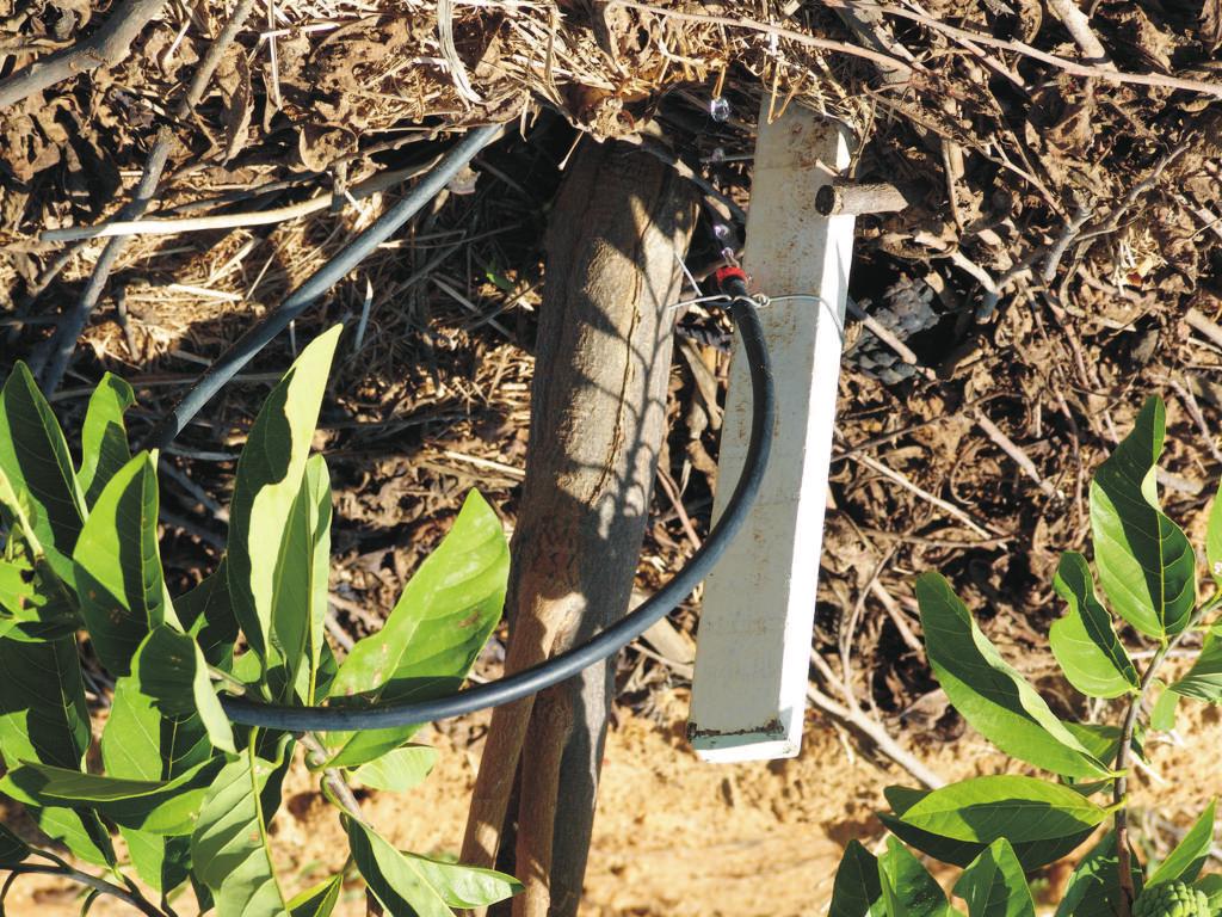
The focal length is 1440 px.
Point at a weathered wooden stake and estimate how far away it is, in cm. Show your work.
Position in the image: (801, 457)
Opposite edges: (747, 756), (810, 115)
Apparent span = sqrt((810 - 747)^2 + (756 - 115)^2) = 644 px
Physical span: about 33.1 cm
Depth = focal length * physical span / apparent span = 1440 * 33.1 / 644 = 74.0 cm
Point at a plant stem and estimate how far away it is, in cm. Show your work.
Position in the image: (333, 777)
Opposite edges: (303, 732), (363, 823)
Apparent span = sqrt((363 - 303)^2 + (823 - 732)^2) = 109 px
Physical span: about 4.7 cm
Depth = focal length * physical span / apparent span = 1440 * 4.7 / 109 = 62.1 cm
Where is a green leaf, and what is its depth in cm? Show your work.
Position in the image: (273, 488)
Opposite edges: (252, 650), (318, 337)
Apparent span = sqrt((318 - 252)^2 + (650 - 337)^2) = 320 px
Physical span: about 12.4 cm
Depth = focal length * physical span / apparent span = 1440 * 12.4 / 320 = 55.8 cm
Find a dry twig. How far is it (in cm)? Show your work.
Position in the image: (96, 287)
Opposite edges: (42, 385), (171, 135)
Apparent span = sqrt((171 - 42)^2 + (385 - 135)^2) = 281 px
Physical span: about 16.3 cm
Depth = focal length * physical span / apparent span = 1440 * 16.3 / 281 = 83.5 cm
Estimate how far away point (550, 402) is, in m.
0.790
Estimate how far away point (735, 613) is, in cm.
74.0
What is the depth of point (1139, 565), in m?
0.650
